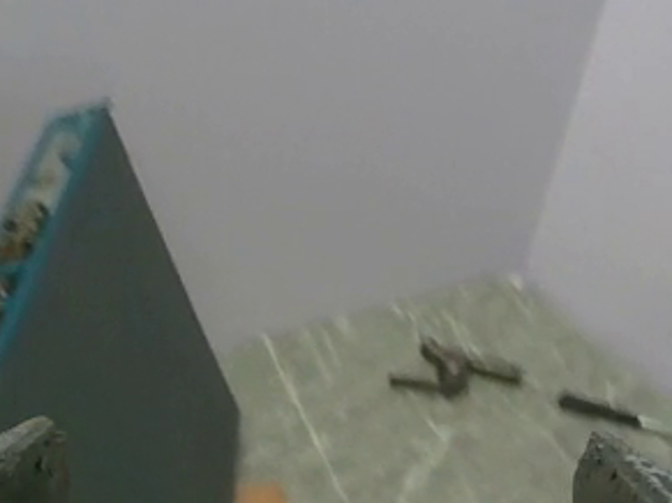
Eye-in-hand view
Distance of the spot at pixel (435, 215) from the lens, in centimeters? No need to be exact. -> 106
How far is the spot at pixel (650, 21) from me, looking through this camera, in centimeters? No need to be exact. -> 100
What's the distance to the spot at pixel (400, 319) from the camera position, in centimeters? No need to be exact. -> 106
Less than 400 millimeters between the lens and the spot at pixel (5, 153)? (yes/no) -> No
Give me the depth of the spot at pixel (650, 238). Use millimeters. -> 1043
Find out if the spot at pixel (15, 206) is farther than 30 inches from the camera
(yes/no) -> No
